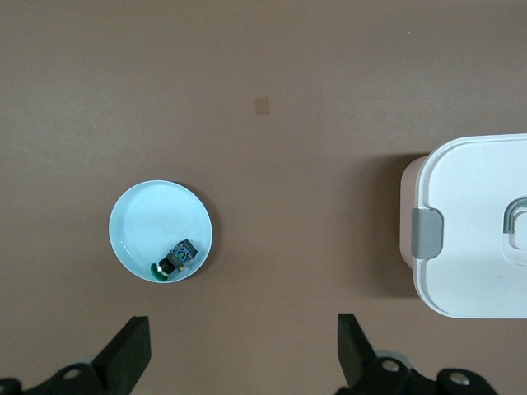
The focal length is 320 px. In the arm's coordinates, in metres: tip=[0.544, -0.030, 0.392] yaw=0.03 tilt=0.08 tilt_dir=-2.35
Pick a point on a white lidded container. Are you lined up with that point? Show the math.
White lidded container: at (468, 271)
Going straight down, the gripper lands at: (272, 204)
Error right in the image: about 0.255 m
Error up in the image: about -0.067 m
Image right, in the arm's axes = (cos(yaw), sin(yaw)) = (cos(0.03), sin(0.03)) = (1.000, 0.030)
Image up, in the arm's axes = (-sin(yaw), cos(yaw)) = (-0.030, 1.000)
Move = error right * image right + error up * image up = 0.255 * (1.000, 0.030) + (-0.067) * (-0.030, 1.000) = (0.257, -0.059) m
Goal = tip + move = (0.544, -0.030) + (0.257, -0.059) = (0.801, -0.089) m
Distance to move = sqrt(0.257^2 + (-0.059)^2) = 0.264 m
Lined up (within 0.02 m)? 0.264 >= 0.02, so no
